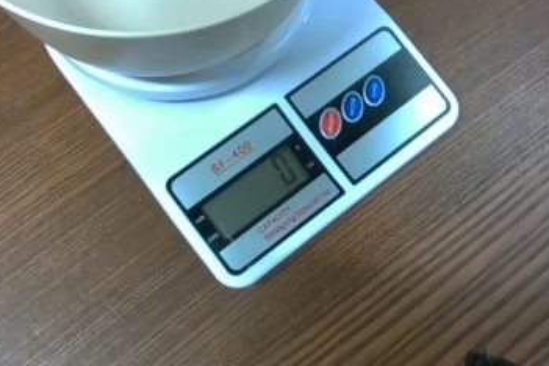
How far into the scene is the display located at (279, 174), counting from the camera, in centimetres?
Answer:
24.5 centimetres
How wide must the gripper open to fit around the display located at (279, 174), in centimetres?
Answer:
1.9 centimetres
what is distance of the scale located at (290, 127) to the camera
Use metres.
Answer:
0.249 metres
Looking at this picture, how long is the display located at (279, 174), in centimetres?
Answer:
5.1 centimetres
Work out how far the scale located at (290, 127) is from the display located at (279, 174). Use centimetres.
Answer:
2.4 centimetres
